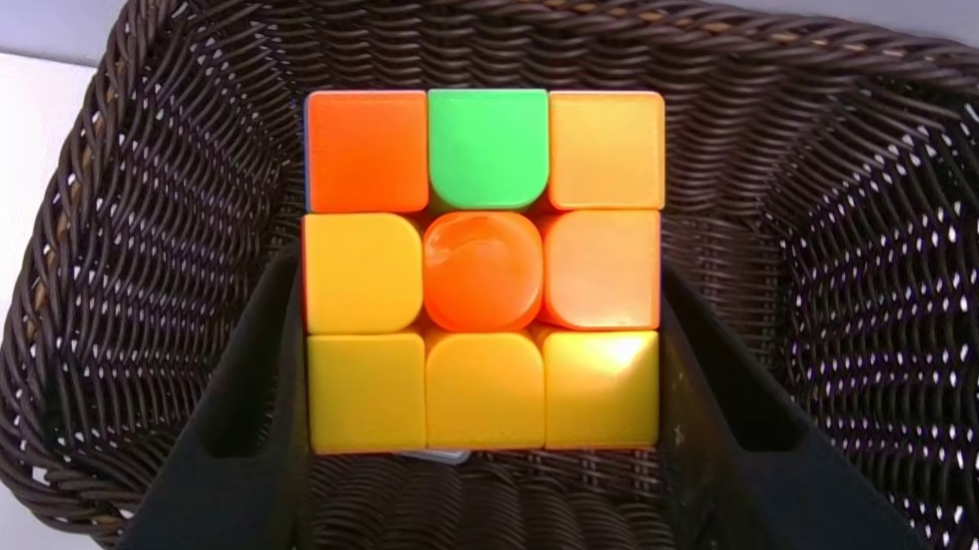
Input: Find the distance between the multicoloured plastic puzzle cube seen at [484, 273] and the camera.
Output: 11.0 cm.
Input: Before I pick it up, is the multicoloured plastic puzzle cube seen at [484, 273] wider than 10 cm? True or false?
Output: False.
